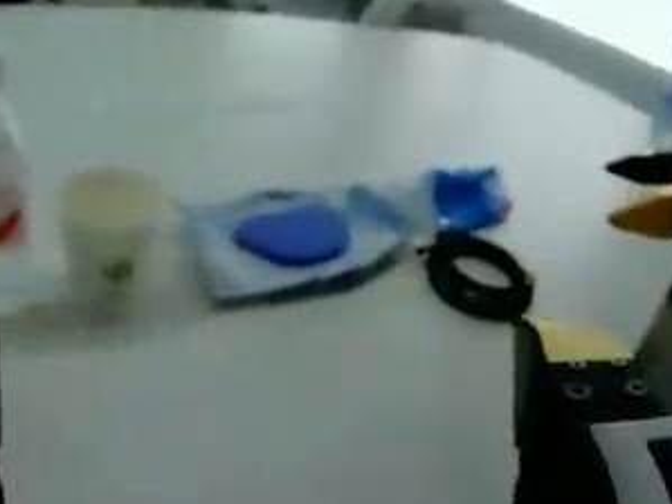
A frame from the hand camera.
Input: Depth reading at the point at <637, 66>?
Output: 1934 millimeters
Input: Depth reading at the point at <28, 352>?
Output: 249 millimeters
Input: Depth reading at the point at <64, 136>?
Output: 447 millimeters
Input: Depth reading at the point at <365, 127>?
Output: 694 millimeters
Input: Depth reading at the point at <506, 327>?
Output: 404 millimeters
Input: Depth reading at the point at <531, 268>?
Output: 492 millimeters
